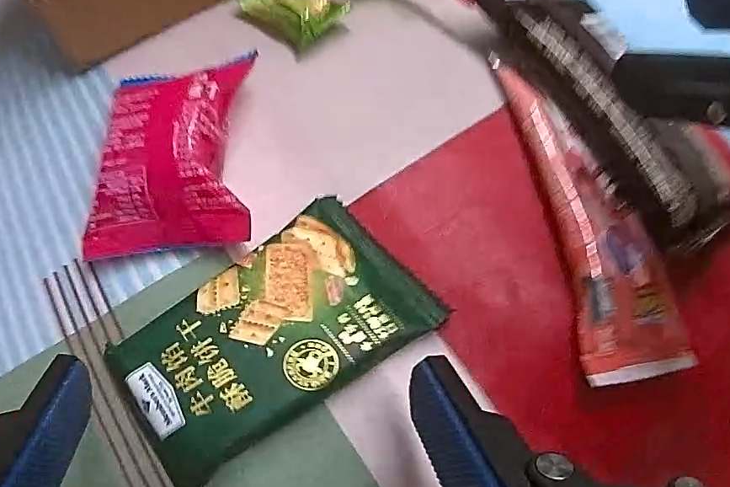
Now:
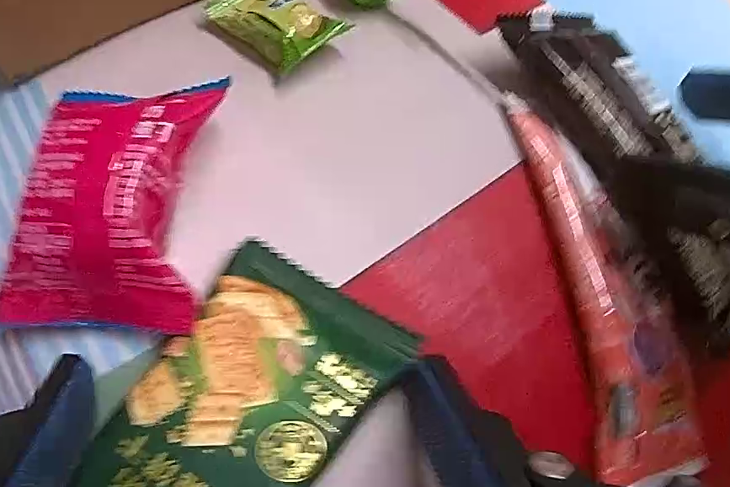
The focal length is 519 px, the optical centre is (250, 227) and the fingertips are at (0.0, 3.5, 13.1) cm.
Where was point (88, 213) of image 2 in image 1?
[159, 156]
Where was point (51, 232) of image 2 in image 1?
[129, 174]
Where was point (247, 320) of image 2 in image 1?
[308, 252]
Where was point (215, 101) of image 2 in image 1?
[247, 68]
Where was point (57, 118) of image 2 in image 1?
[122, 94]
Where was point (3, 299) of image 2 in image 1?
[88, 236]
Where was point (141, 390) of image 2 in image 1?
[210, 286]
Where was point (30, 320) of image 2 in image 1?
[112, 250]
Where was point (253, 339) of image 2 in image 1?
[308, 268]
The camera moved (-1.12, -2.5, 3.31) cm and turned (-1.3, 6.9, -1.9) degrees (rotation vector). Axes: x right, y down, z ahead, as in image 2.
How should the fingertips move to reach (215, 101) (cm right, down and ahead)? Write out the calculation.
Same point in image 1: (247, 68)
Lens distortion: too large to triangulate
Depth by eye ≈ 13.7 cm
Right of the camera = (x − centre x) × depth / focal length = (215 − 250) × 13.7 / 519 = -0.9 cm
Down from the camera = (y − centre y) × depth / focal length = (101 − 227) × 13.7 / 519 = -3.3 cm
From the fingertips = (right, down, depth) − fingertips = (-0.9, -3.3, 13.7) − (0.0, 3.5, 13.1) = (-0.9, -6.8, 0.6) cm
Between the fingers? no
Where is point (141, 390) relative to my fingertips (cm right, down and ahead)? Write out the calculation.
Same point in image 1: (210, 286)
Lens distortion: small
Without the rotation = (210, 286) rotated by (1.3, -6.9, 1.9) degrees = (145, 273)
Parallax in y = 273 − 390 = -117 px
Pixels from centre = 273 − 227 = 46 px
Depth = (focal length × move down − pixels from centre × move ahead) / parallax = (519 × (-2.5) − 46 × 3.31) / (-117) = (-1297.5 − 152.26) / (-117) = -1449.76 / (-117) = 12.4 cm
Right of the camera ≈ -2.7 cm
Down from the camera ≈ 4.1 cm
From the fingertips = (right, down, depth) − fingertips = (-2.7, 4.1, 12.4) − (0.0, 3.5, 13.1) = (-2.7, 0.6, -0.7) cm
Between the fingers? maybe
